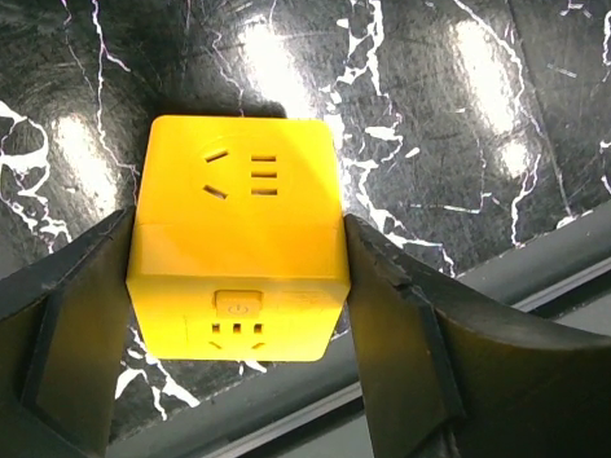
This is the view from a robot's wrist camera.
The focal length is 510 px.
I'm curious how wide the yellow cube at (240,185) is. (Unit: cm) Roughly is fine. About 6 centimeters
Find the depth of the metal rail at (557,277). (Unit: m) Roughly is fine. About 0.24 meters
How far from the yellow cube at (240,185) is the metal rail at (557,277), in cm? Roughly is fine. About 18 centimeters
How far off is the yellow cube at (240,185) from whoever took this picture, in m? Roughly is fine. About 0.15 meters
